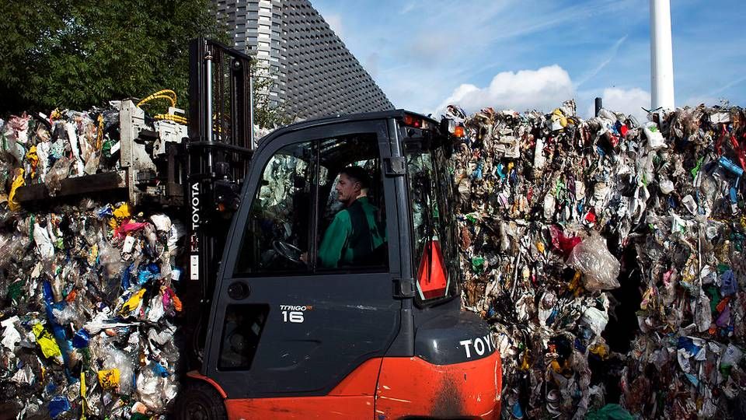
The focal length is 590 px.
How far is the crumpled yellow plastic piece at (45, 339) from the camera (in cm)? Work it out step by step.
Edges: (36, 323), (56, 360)
Actual size ≈ 34.2 cm
Size in pixels = √((56 - 36)² + (360 - 323)²) = 42 px
Distance = focal length · actual size / size in pixels = 590 · 34.2 / 42 = 480.4 cm
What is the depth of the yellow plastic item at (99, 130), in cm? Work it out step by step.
Edges: (101, 113), (98, 150)
Actual size ≈ 32.0 cm
Size in pixels = √((101 - 98)² + (150 - 113)²) = 37 px
Distance = focal length · actual size / size in pixels = 590 · 32.0 / 37 = 510.3 cm
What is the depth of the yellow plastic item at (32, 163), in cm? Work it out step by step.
Edges: (30, 146), (35, 176)
Actual size ≈ 28.3 cm
Size in pixels = √((35 - 30)² + (176 - 146)²) = 30 px
Distance = focal length · actual size / size in pixels = 590 · 28.3 / 30 = 556.6 cm
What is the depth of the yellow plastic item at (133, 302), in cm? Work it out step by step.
Edges: (145, 288), (123, 312)
Actual size ≈ 26.2 cm
Size in pixels = √((145 - 123)² + (312 - 288)²) = 33 px
Distance = focal length · actual size / size in pixels = 590 · 26.2 / 33 = 468.4 cm
